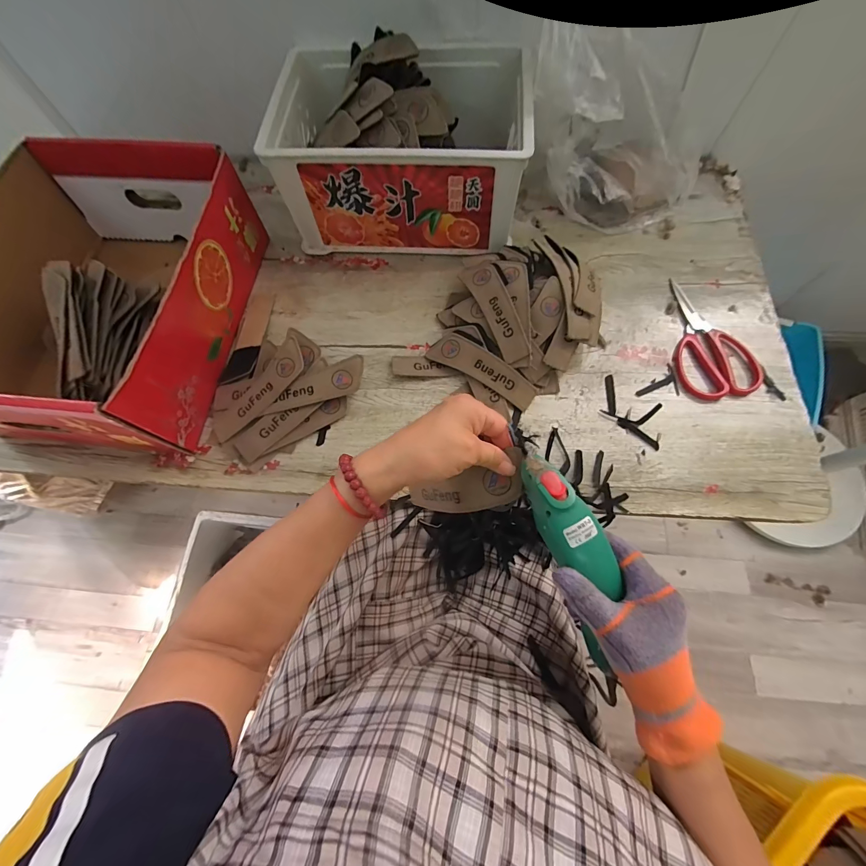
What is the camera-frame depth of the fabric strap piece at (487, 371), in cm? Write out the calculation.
Edges: (435, 342), (534, 397)
Real span across the view ≈ 15.0 cm
Apparent span = √((534 − 435)² + (397 − 342)²) = 113 px
Focal length ≈ 370 px
Depth = focal length × real span / apparent span = 370 × 15.0 / 113 = 49.1 cm
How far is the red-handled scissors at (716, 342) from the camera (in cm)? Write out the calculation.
Edges: (669, 288), (766, 376)
Real span across the view ≈ 17.8 cm
Apparent span = √((766 − 669)² + (376 − 288)²) = 131 px
Depth = focal length × real span / apparent span = 370 × 17.8 / 131 = 50.3 cm
